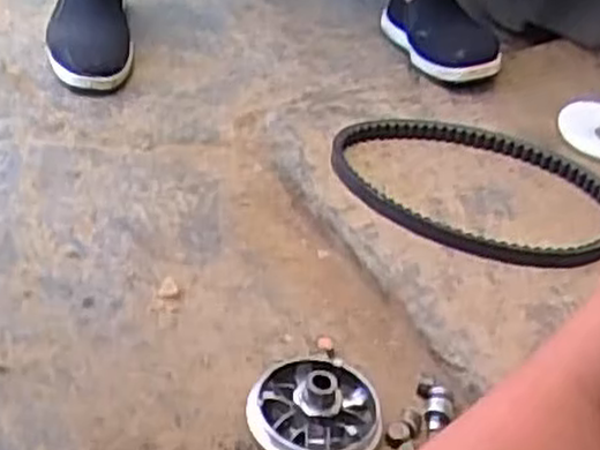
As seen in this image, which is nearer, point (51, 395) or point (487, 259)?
point (51, 395)

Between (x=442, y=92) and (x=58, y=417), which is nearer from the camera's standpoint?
(x=58, y=417)

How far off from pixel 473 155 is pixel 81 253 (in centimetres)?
42.5

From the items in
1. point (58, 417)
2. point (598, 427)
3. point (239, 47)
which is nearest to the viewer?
point (598, 427)

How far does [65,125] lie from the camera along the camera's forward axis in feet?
3.24

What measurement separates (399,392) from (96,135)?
46.9 cm

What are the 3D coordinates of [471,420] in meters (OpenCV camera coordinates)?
(0.065, 0.074, 0.334)

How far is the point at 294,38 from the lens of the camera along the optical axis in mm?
1166

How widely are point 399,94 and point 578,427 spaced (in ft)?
2.52

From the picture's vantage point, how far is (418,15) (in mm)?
1087

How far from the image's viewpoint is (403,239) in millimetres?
825

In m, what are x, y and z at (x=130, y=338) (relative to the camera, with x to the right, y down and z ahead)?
(-0.147, 0.099, 0.750)

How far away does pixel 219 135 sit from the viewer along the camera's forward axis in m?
0.99

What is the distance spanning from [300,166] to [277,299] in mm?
166

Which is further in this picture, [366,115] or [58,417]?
[366,115]

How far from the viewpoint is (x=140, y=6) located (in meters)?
1.20

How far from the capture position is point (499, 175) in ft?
3.03

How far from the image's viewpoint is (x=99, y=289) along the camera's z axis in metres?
0.79

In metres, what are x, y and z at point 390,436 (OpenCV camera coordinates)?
(0.071, 0.166, 0.686)

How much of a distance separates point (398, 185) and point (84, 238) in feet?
1.04

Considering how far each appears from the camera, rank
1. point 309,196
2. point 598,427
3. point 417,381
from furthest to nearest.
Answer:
point 309,196 > point 417,381 > point 598,427

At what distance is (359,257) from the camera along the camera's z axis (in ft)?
2.71

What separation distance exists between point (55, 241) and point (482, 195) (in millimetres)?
427
